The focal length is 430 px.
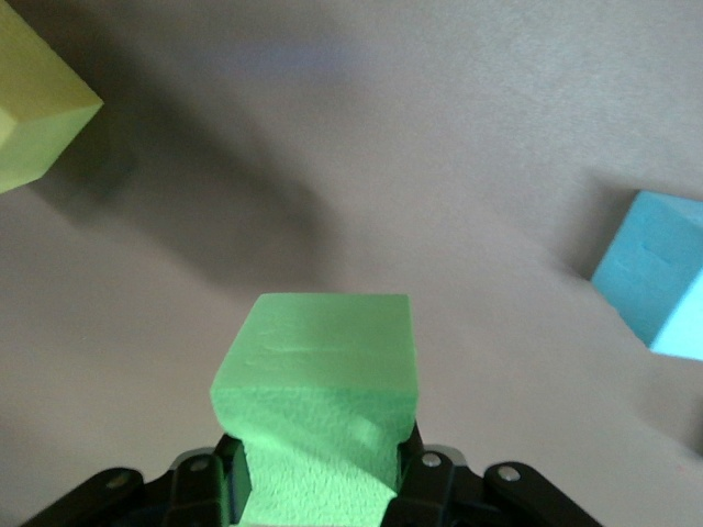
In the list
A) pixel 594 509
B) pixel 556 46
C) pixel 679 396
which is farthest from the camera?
pixel 594 509

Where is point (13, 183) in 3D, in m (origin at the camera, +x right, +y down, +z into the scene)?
(-0.169, -0.041, 0.209)

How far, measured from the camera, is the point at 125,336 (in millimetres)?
282

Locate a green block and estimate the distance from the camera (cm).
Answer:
[319, 385], 11.9 cm

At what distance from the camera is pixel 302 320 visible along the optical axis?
14.8 cm

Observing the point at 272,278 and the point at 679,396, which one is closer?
the point at 272,278

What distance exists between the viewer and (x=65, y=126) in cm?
20.2

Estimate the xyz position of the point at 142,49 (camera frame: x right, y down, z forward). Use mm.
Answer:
(-101, -103, 201)

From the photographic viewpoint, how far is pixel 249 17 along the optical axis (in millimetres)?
193

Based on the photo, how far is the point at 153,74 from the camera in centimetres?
20.6

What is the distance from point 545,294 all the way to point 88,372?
31.2cm

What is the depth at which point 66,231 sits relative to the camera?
0.248 metres

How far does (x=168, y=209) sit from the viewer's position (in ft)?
0.782

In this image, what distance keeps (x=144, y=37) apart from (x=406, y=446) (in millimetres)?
211

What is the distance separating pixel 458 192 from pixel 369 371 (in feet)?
0.439

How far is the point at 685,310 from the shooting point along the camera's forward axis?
0.188 m

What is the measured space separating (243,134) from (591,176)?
181 millimetres

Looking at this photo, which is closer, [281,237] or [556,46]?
[556,46]
